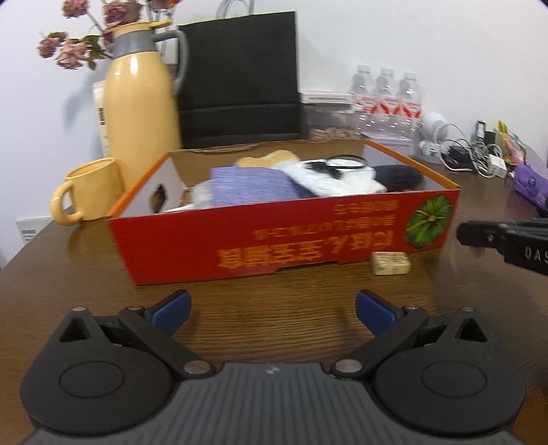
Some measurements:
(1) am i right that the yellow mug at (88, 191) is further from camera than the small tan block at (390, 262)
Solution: yes
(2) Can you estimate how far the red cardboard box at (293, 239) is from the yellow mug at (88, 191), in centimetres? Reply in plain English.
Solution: My estimate is 31.5 centimeters.
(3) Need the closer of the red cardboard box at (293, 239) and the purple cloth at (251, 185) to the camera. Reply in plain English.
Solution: Looks like the red cardboard box.
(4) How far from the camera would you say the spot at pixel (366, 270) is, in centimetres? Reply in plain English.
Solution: Depth: 21.7 centimeters.
